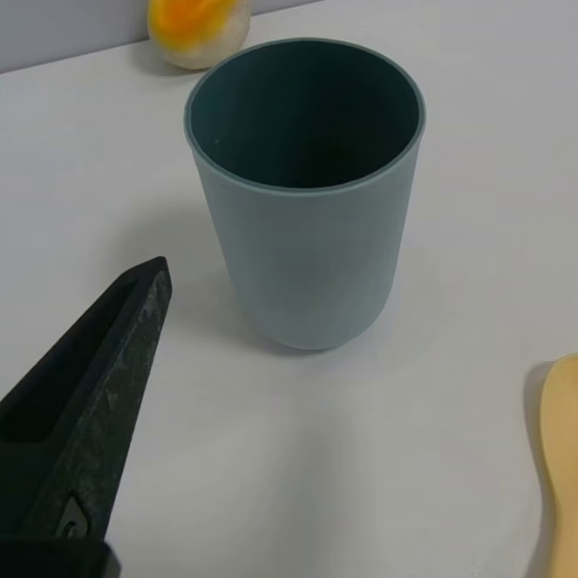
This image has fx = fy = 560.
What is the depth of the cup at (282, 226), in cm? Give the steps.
Actual size ≈ 11.0 cm
Opposite edges: (262, 332), (319, 39)
Apparent size = sqrt((319 - 262)^2 + (332 - 39)^2) = 298 px
Distance from the camera = focal length * actual size / apparent size = 560 * 11.0 / 298 = 20.7 cm
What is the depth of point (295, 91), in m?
0.201
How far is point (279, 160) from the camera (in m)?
0.222
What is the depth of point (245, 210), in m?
0.160
